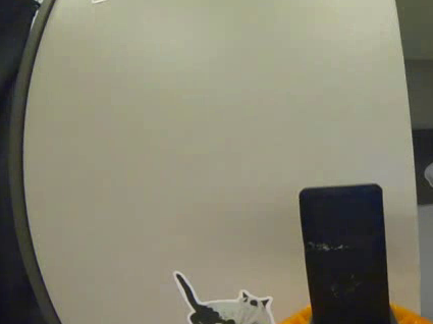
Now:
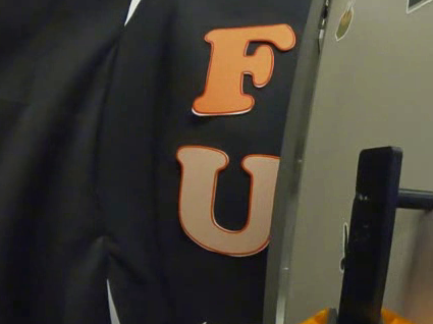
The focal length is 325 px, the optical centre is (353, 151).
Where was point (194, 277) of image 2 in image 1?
hidden
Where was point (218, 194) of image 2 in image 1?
hidden
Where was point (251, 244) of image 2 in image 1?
hidden
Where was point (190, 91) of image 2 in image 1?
hidden
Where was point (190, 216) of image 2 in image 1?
hidden
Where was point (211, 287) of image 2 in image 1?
hidden
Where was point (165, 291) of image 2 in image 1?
hidden
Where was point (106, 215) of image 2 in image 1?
hidden
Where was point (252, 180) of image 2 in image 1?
hidden
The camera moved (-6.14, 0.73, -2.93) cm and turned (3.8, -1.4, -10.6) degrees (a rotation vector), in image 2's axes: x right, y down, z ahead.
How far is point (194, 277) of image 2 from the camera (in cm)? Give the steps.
Match in image 1: hidden, so can't triangulate
Estimated depth ≈ 62.3 cm
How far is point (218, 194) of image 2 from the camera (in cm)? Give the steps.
Match in image 1: hidden, so can't triangulate
Estimated depth ≈ 62.7 cm
